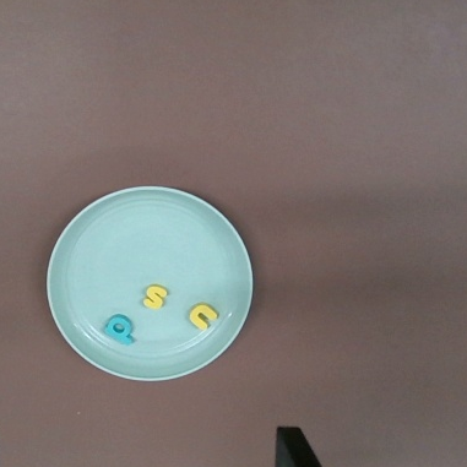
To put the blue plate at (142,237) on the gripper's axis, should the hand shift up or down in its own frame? Up.
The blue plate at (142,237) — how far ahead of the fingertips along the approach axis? 31.0cm forward.
